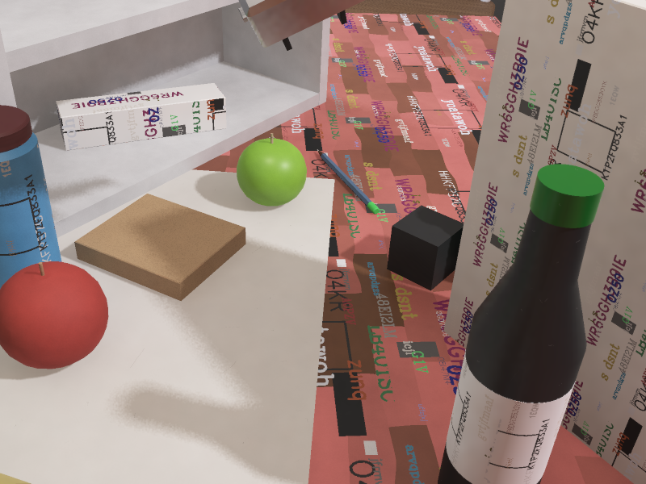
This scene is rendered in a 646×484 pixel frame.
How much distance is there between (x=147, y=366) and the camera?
541 millimetres

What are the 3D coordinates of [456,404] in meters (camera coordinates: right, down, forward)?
(0.077, 0.094, 0.416)

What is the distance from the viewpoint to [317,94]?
36.93 inches

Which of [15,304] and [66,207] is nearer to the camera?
[15,304]

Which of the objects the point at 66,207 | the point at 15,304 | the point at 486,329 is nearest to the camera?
the point at 486,329

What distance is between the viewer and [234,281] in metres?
0.63

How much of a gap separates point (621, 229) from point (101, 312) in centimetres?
35.4

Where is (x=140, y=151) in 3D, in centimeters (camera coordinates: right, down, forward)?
(-20.0, -9.9, 78.7)

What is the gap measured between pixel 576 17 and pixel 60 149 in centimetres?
57.1

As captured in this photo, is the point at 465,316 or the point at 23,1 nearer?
the point at 465,316

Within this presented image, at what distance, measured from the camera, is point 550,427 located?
390 millimetres

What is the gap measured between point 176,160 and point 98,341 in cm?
29.3

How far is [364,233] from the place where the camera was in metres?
0.70

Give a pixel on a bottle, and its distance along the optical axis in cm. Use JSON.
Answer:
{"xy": [526, 342], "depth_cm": 35.8}

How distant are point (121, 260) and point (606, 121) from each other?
1.319 feet

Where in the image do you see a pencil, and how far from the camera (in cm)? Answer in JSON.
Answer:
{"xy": [350, 183], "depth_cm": 76.9}

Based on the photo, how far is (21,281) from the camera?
50.3 centimetres

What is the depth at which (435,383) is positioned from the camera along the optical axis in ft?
1.77

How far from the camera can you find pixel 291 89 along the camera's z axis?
3.102 feet
